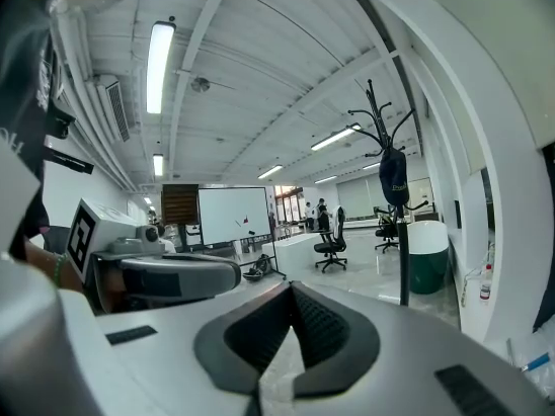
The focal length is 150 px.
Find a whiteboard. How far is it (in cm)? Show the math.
Location: (233, 214)
Opposite edges: (200, 217), (267, 209)
Size in pixels = sqrt((267 - 200)**2 + (217 - 209)**2) = 67 px
True size ~ 117.7 cm
Depth = focal length * true size / size in pixels = 150 * 117.7 / 67 = 263.5 cm
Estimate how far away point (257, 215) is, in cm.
277.8
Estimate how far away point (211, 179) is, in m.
4.77
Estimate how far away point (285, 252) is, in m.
2.81
